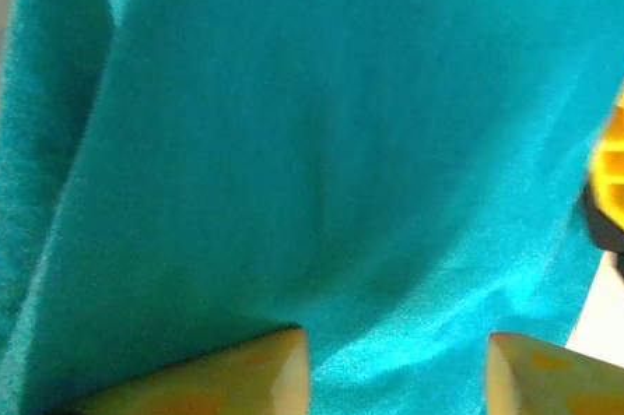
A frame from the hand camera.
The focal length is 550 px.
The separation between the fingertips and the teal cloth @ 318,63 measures 52 mm.
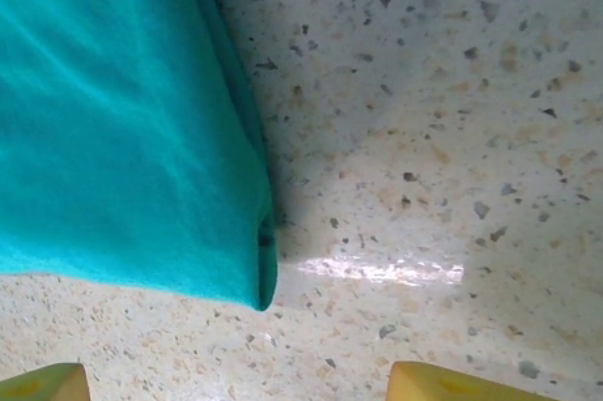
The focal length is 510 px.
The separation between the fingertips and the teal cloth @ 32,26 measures 102 mm.
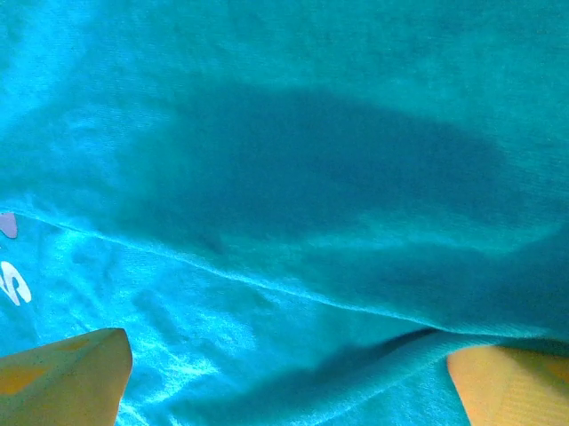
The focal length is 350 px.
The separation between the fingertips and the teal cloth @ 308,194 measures 41 mm.
